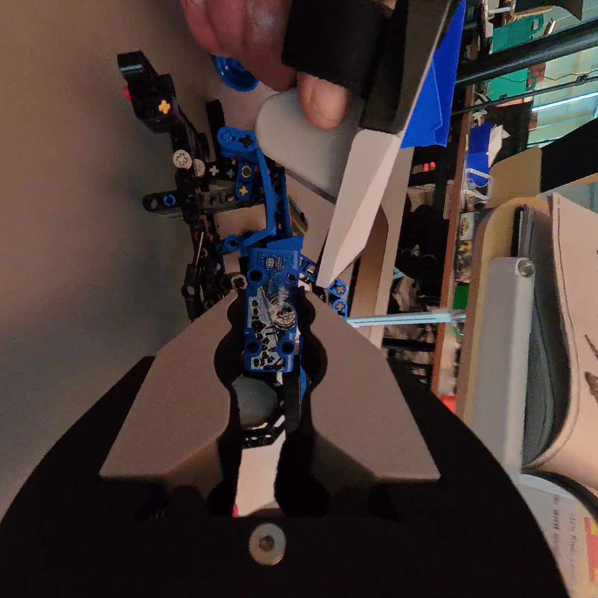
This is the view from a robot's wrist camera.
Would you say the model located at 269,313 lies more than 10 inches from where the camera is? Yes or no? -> no
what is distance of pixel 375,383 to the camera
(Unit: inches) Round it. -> 3 inches
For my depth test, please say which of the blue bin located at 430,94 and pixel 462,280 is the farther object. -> pixel 462,280
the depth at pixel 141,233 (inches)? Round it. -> 7 inches
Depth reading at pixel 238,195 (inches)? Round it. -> 6 inches
